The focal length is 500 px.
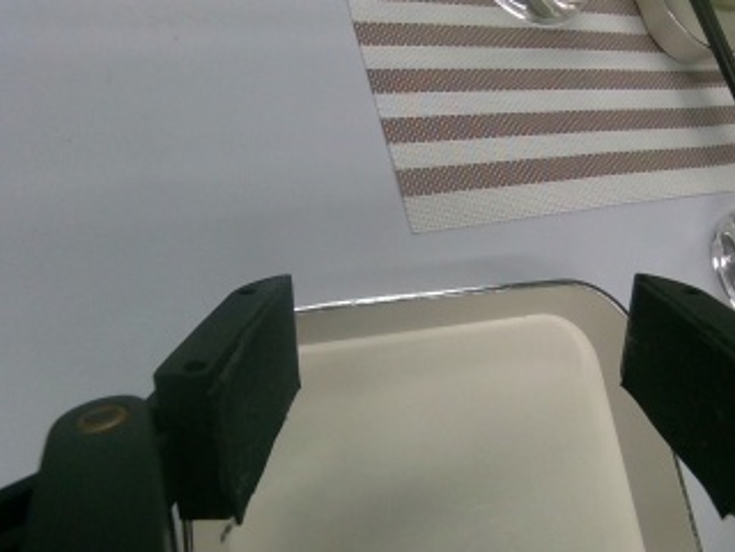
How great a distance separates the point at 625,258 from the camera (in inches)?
8.23

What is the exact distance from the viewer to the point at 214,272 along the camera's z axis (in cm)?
16.5

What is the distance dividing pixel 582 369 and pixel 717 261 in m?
0.104

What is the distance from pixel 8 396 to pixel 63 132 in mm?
81

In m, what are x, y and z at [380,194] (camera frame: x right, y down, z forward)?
(0.005, -0.031, 0.187)

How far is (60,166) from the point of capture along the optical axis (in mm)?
162

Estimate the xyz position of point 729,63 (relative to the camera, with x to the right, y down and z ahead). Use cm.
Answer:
(17.9, -10.6, 23.0)

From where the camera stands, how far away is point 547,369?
179 millimetres

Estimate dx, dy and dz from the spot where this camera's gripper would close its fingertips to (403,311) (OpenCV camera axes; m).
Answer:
(-0.008, 0.004, 0.053)

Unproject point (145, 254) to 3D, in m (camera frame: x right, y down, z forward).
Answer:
(-0.068, -0.007, 0.161)

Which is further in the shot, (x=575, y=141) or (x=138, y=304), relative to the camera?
(x=575, y=141)

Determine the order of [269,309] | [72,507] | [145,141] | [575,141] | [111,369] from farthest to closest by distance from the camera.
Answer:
[575,141] > [145,141] > [111,369] > [269,309] > [72,507]

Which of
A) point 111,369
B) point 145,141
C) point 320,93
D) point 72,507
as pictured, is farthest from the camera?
point 320,93

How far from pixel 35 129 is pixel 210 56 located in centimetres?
6.1

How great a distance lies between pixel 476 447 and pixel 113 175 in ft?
0.486

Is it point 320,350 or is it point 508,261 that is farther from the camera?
point 508,261

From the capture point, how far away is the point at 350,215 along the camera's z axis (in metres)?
0.182

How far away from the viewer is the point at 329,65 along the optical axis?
197 mm

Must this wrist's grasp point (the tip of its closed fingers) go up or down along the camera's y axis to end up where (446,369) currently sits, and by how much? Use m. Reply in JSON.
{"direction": "down", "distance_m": 0.025}

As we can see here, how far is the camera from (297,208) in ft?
0.583

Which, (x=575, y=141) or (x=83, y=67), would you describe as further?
(x=575, y=141)

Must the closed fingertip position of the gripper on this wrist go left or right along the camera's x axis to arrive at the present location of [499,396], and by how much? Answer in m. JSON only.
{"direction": "right", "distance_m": 0.027}

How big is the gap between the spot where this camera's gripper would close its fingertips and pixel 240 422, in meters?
0.055

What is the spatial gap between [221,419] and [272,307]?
0.024 meters

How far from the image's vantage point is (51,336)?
0.149m

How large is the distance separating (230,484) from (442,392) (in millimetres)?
108

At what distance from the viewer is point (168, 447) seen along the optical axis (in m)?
0.070
